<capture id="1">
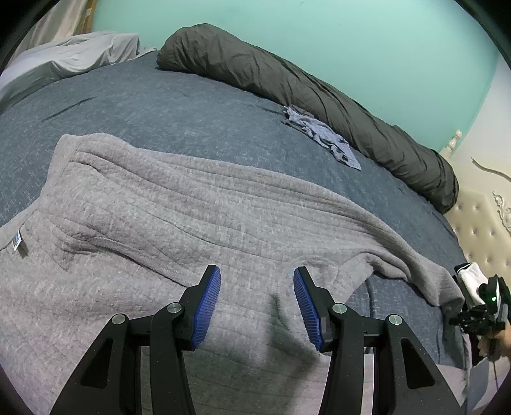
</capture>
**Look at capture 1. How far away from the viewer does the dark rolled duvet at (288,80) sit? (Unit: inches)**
Estimated at 24.6 inches.

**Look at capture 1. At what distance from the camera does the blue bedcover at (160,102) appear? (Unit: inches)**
Looks like 14.7 inches.

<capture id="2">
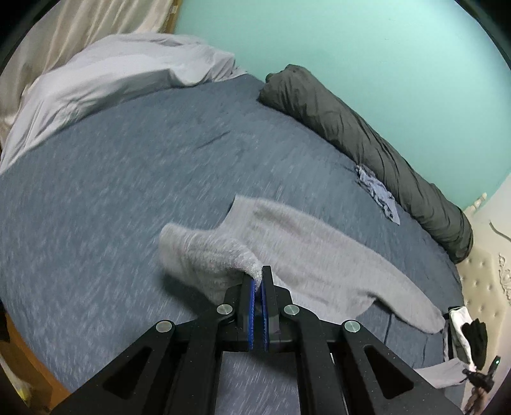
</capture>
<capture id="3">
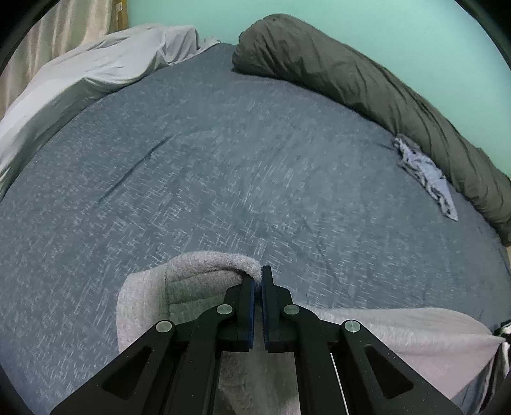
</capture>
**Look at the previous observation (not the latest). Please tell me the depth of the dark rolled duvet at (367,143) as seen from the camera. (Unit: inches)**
About 32.6 inches.

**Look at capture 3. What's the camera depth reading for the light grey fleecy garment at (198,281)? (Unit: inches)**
It's roughly 5.1 inches from the lens.

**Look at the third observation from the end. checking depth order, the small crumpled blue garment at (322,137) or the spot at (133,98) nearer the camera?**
Should be the spot at (133,98).

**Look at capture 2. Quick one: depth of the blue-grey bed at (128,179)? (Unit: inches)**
The depth is 12.1 inches.

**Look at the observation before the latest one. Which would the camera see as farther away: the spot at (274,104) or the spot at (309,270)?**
The farther one is the spot at (274,104).

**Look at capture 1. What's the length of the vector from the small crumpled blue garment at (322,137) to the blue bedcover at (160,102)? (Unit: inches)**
Best guess: 19.4 inches.

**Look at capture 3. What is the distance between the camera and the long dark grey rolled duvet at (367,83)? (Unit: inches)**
Its depth is about 17.0 inches.

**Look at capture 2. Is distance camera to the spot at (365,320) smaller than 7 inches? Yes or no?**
no

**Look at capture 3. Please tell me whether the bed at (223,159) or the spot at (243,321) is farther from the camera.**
It would be the bed at (223,159).

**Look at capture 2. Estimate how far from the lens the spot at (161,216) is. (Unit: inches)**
Roughly 11.9 inches from the viewpoint.

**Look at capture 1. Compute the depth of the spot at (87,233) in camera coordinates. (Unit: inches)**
Somewhere near 4.1 inches.

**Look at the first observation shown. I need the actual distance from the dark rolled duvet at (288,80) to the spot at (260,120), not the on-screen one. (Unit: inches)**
Close to 12.8 inches.

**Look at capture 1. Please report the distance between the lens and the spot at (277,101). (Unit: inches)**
25.7 inches or so.

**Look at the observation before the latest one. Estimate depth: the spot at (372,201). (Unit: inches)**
Somewhere near 28.9 inches.

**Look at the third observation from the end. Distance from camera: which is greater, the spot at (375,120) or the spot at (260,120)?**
The spot at (375,120) lies farther out.

